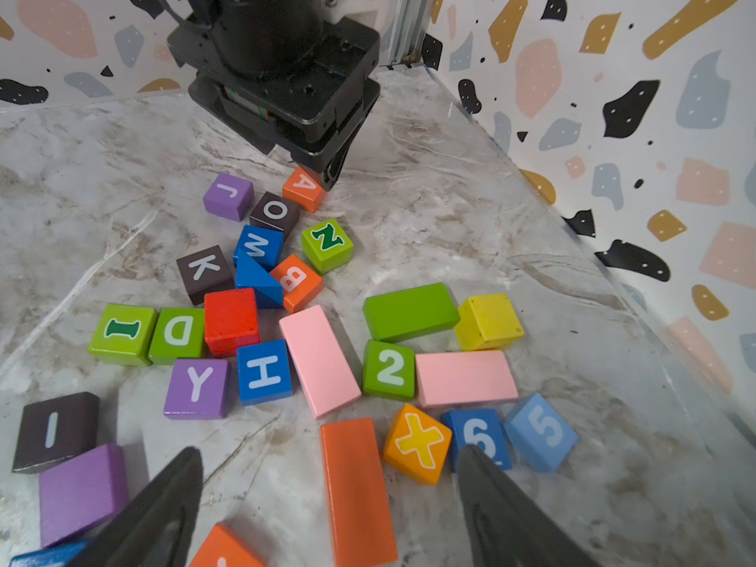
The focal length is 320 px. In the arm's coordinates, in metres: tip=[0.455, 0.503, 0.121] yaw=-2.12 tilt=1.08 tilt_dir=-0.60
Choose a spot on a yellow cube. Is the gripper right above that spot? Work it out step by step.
Yellow cube: pixel (490, 327)
Where the gripper would land: (313, 489)
Offset right in the picture ≈ 0.105 m
Offset up in the picture ≈ 0.081 m
Picture right, in the arm's axes = (cos(yaw), sin(yaw)) = (cos(-2.12), sin(-2.12)) = (-0.522, -0.853)
Picture up, in the arm's axes = (-sin(yaw), cos(yaw)) = (0.853, -0.522)
Move = offset right · picture right + offset up · picture up = 0.105 · (-0.522, -0.853) + 0.081 · (0.853, -0.522) = (0.014, -0.132) m
New position = tip + move = (0.455, 0.503) + (0.014, -0.132) = (0.469, 0.371) m
Distance to move = √(0.014² + (-0.132)²) = 0.133 m
Lined up (within 0.02 m)? 0.133 ≥ 0.02, so no
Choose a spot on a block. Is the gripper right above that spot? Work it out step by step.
Block: pixel (364, 544)
Where the gripper would land: (313, 489)
Offset right in the picture ≈ 0.025 m
Offset up in the picture ≈ -0.021 m
Picture right, in the arm's axes = (cos(yaw), sin(yaw)) = (cos(-2.12), sin(-2.12)) = (-0.522, -0.853)
Picture up, in the arm's axes = (-sin(yaw), cos(yaw)) = (0.853, -0.522)
Move = offset right · picture right + offset up · picture up = 0.025 · (-0.522, -0.853) + (-0.021) · (0.853, -0.522) = (-0.031, -0.010) m
New position = tip + move = (0.455, 0.503) + (-0.031, -0.010) = (0.424, 0.493) m
Distance to move = √((-0.031)² + (-0.010)²) = 0.033 m
Lined up (within 0.02 m)? 0.033 ≥ 0.02, so no
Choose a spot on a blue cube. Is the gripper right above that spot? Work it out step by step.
Blue cube: pixel (544, 438)
Where the gripper would land: (313, 489)
Offset right in the picture ≈ 0.131 m
Offset up in the picture ≈ 0.025 m
Picture right, in the arm's axes = (cos(yaw), sin(yaw)) = (cos(-2.12), sin(-2.12)) = (-0.522, -0.853)
Picture up, in the arm's axes = (-sin(yaw), cos(yaw)) = (0.853, -0.522)
Move = offset right · picture right + offset up · picture up = 0.131 · (-0.522, -0.853) + 0.025 · (0.853, -0.522) = (-0.047, -0.125) m
New position = tip + move = (0.455, 0.503) + (-0.047, -0.125) = (0.408, 0.378) m
Distance to move = √((-0.047)² + (-0.125)²) = 0.134 m
Lined up (within 0.02 m)? 0.134 ≥ 0.02, so no
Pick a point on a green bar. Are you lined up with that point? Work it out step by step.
Green bar: pixel (418, 312)
Where the gripper would land: (313, 489)
Offset right in the picture ≈ 0.065 m
Offset up in the picture ≈ 0.096 m
Picture right, in the arm's axes = (cos(yaw), sin(yaw)) = (cos(-2.12), sin(-2.12)) = (-0.522, -0.853)
Picture up, in the arm's axes = (-sin(yaw), cos(yaw)) = (0.853, -0.522)
Move = offset right · picture right + offset up · picture up = 0.065 · (-0.522, -0.853) + 0.096 · (0.853, -0.522) = (0.048, -0.106) m
New position = tip + move = (0.455, 0.503) + (0.048, -0.106) = (0.503, 0.397) m
Distance to move = √(0.048² + (-0.106)²) = 0.116 m
Lined up (within 0.02 m)? 0.116 ≥ 0.02, so no
